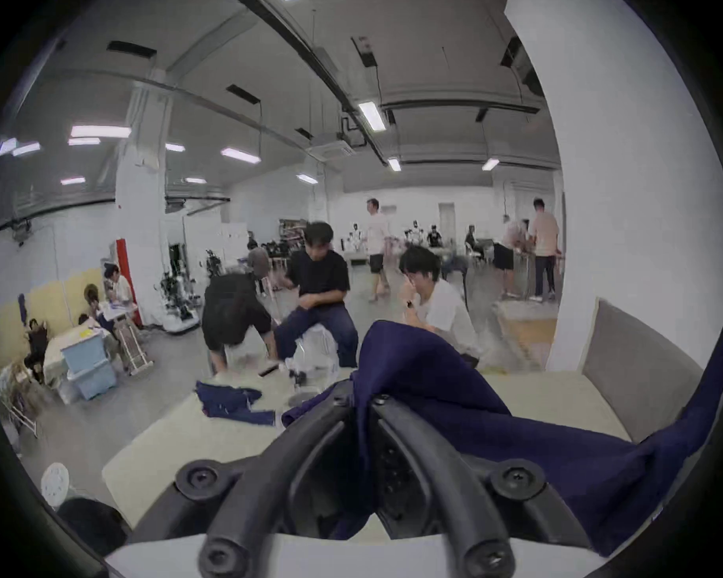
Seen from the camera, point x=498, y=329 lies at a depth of 93.0in.
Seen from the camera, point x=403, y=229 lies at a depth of 327.7in.
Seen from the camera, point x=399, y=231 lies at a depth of 329.8in.
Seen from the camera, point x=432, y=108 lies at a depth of 220.4in.
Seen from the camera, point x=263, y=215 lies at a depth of 353.1in.
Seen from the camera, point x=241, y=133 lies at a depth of 219.4in.
